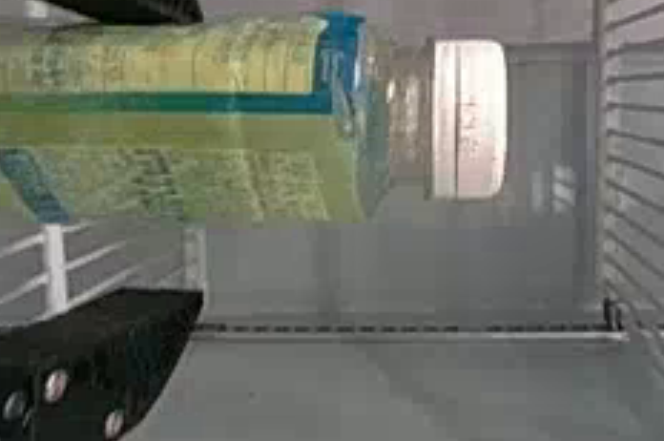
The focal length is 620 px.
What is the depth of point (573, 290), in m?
0.440
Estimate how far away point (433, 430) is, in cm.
29.1
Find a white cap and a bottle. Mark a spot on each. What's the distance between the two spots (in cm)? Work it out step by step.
White cap: at (470, 61), depth ≈ 15.0 cm
Bottle: at (247, 121), depth ≈ 13.6 cm
Gap in the image plane ≈ 5.2 cm
Depth gap = 15.0 − 13.6 = 1.4 cm
Distance = √(gap in the image plane² + depth gap²) = √(5.2² + 1.4²) = 5.4 cm
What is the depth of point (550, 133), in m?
0.437
